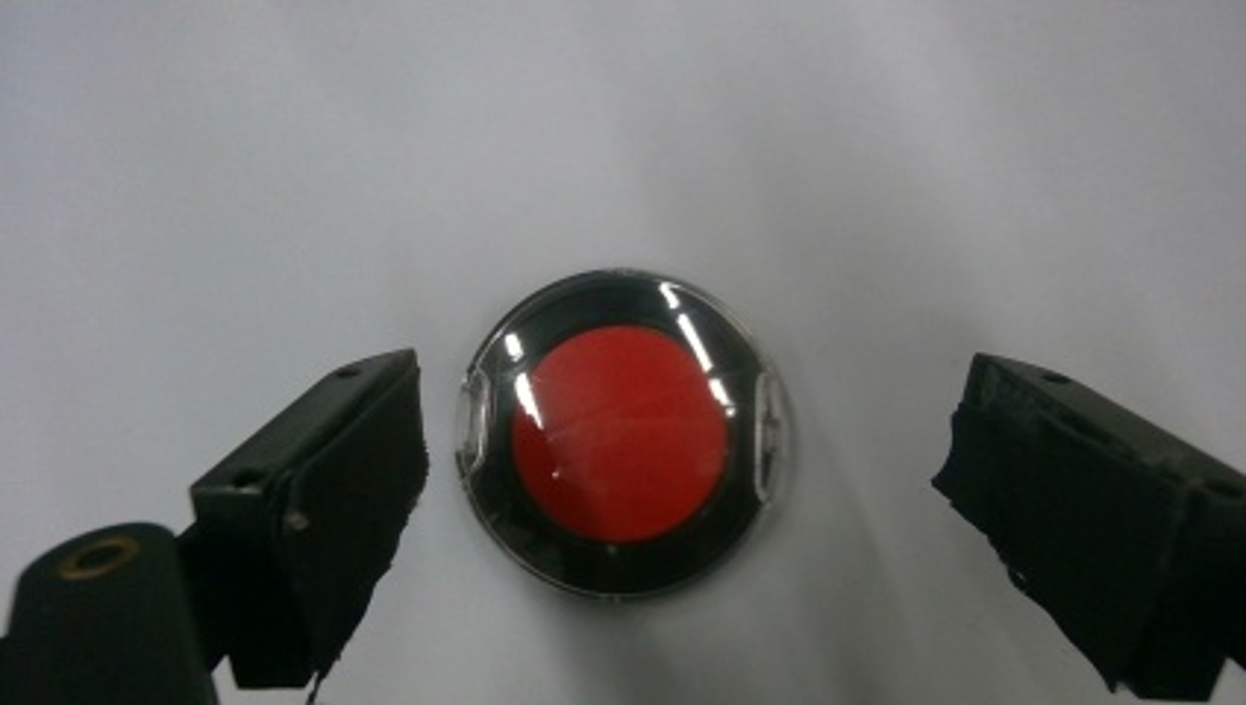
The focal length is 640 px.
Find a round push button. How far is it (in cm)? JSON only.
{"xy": [618, 439], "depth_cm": 11.9}
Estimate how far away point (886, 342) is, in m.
0.130
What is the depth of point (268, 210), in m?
0.140
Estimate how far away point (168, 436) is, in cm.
13.1
